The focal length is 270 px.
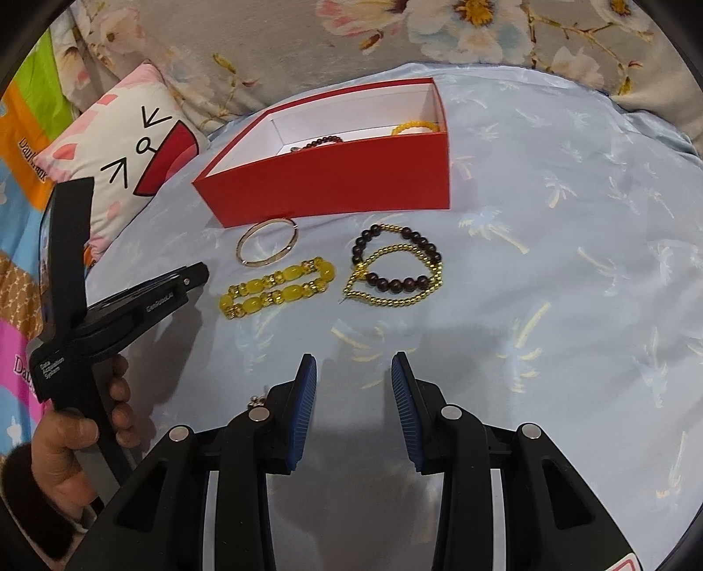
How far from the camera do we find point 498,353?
12.6cm

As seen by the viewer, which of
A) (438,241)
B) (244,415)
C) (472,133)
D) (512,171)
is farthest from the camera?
(472,133)

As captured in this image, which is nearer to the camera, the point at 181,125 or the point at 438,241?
the point at 438,241

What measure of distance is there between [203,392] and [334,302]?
0.110m

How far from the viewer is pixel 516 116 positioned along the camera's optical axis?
0.250 m

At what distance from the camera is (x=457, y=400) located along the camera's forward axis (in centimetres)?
11.9

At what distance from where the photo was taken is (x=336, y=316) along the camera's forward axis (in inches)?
6.55

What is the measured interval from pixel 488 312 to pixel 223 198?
0.238 meters

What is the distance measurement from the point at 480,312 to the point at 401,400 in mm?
73

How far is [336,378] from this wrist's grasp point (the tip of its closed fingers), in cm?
1.9

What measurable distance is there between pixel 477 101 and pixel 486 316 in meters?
0.321

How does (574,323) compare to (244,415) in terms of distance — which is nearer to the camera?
(244,415)

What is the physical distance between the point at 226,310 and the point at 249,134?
0.769 ft

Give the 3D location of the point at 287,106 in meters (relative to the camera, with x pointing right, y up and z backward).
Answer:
(-0.090, 0.256, -0.297)

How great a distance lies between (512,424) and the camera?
0.341 feet

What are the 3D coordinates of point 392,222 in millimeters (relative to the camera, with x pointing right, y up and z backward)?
(29, 54, -196)

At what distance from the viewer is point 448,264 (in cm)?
16.5

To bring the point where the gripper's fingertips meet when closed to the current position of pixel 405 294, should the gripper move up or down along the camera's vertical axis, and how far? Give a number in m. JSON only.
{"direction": "up", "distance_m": 0.037}

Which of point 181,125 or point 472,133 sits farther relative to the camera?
point 181,125

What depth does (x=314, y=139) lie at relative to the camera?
0.334 m

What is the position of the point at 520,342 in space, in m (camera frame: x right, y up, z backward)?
(0.090, -0.025, -0.125)

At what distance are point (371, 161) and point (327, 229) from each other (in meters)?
0.065

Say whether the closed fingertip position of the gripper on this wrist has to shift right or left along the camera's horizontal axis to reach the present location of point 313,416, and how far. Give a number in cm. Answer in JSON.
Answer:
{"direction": "left", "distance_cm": 2.2}

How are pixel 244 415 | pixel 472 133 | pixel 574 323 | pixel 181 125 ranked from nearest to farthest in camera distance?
pixel 244 415, pixel 574 323, pixel 472 133, pixel 181 125

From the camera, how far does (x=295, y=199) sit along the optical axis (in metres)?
0.214

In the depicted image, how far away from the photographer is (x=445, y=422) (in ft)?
0.240

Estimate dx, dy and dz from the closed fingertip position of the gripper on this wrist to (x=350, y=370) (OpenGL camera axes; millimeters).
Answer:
(-3, -4, -15)
